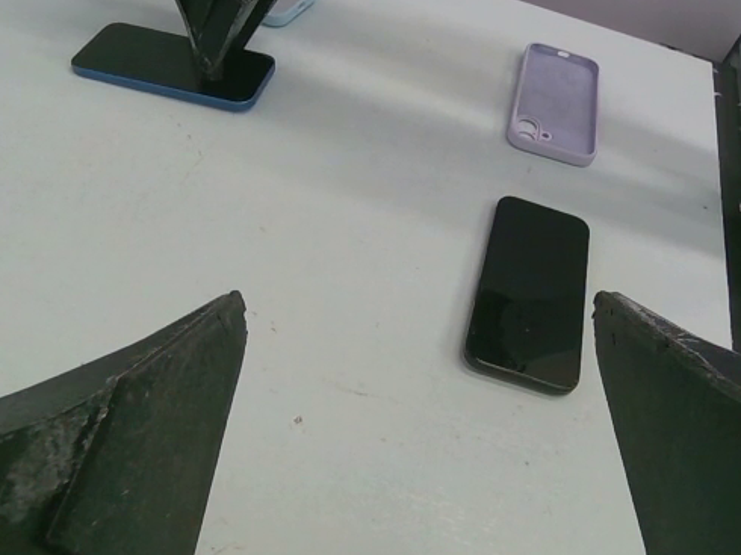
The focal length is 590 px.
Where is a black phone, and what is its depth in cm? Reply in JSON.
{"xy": [530, 301], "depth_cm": 38.2}
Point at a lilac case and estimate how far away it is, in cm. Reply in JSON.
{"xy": [552, 123], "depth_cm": 51.3}
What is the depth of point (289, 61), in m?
0.513
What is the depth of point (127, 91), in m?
0.456
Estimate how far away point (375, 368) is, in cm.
34.2
